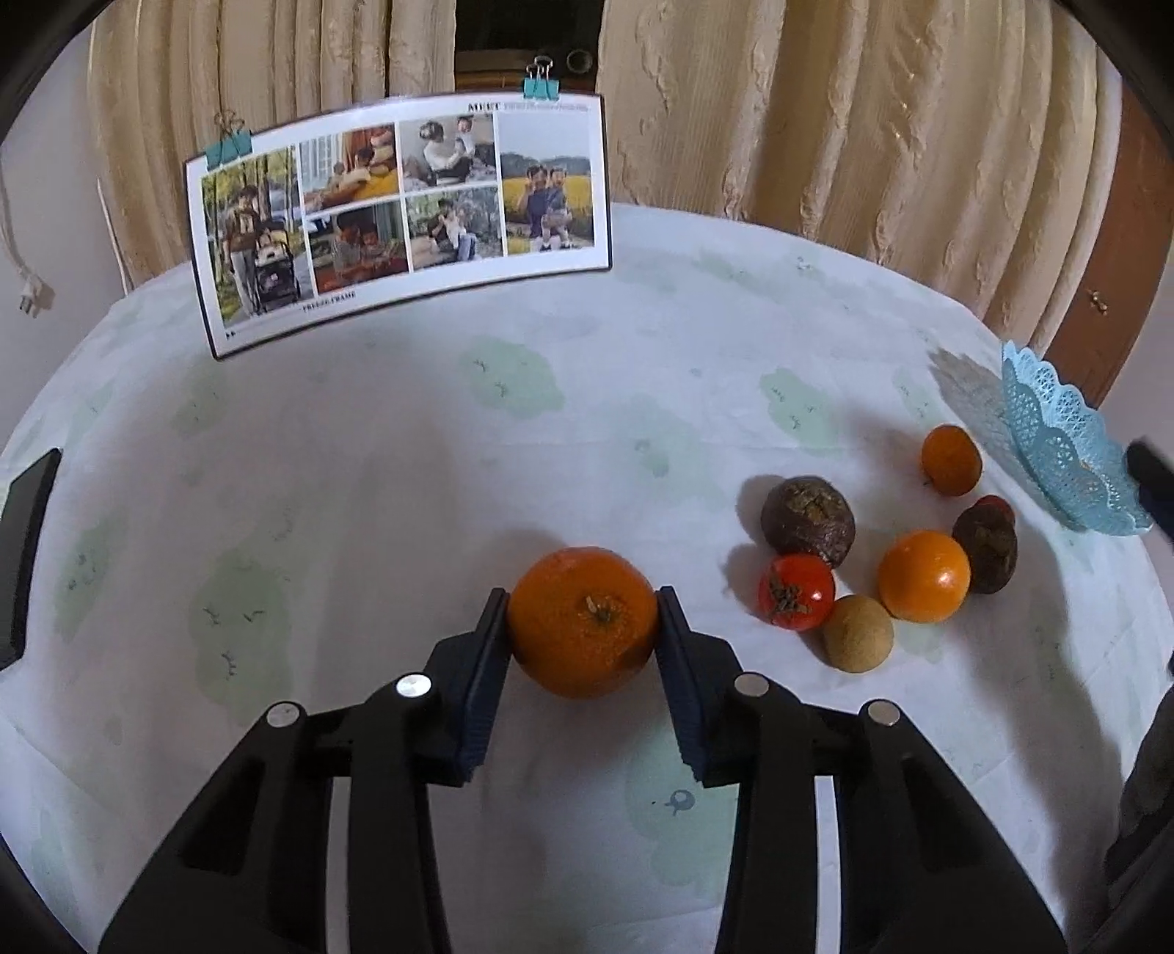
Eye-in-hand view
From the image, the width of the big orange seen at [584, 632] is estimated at 3.7 cm.
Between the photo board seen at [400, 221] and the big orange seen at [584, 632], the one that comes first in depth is the big orange.
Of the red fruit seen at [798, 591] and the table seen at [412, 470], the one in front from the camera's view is the red fruit.
